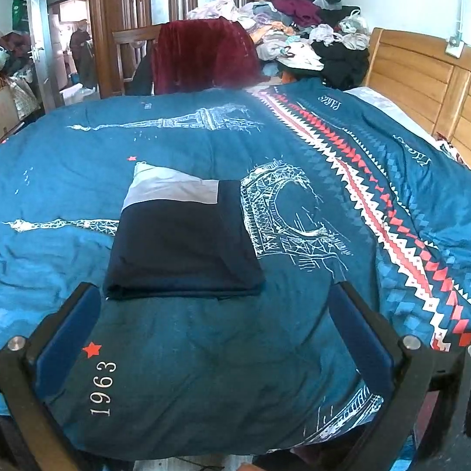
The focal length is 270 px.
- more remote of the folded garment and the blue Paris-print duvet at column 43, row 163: The blue Paris-print duvet.
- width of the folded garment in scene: 9.9 inches.
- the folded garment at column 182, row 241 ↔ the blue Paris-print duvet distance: 24.4 inches.
